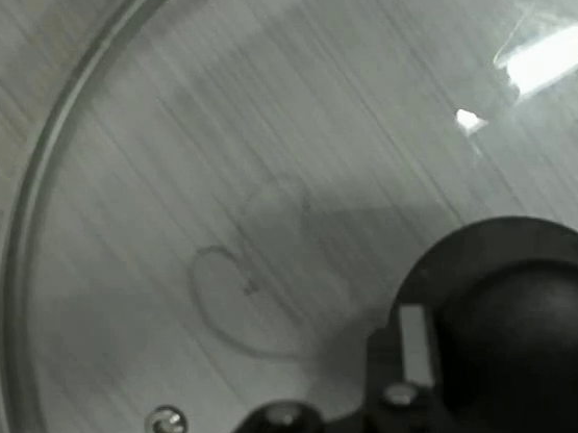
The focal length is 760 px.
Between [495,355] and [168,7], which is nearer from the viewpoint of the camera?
[495,355]

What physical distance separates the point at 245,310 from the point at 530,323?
93 mm

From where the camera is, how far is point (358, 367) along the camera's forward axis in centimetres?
21.8

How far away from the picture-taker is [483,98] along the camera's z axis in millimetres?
218

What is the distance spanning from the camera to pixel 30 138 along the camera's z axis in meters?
0.225

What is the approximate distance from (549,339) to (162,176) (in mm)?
121

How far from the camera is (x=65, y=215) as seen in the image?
22.7 cm

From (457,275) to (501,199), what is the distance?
62mm

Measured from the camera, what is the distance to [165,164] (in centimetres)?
22.5

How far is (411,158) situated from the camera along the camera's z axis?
0.220 metres

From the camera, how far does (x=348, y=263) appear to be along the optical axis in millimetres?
220

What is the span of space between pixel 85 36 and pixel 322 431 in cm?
15.0

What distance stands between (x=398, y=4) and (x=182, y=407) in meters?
0.131

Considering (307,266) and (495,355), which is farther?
(307,266)

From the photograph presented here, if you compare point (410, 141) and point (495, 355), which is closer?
point (495, 355)

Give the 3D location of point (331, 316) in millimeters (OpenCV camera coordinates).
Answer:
(12, 29, 220)

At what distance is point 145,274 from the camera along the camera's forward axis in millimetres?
224

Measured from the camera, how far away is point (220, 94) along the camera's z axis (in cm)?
22.5

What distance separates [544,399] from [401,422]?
4.9cm

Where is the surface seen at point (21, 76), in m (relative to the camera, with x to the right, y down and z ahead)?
(-0.073, -0.039, 0.230)

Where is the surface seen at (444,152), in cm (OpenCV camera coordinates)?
(4.5, -1.9, 21.9)
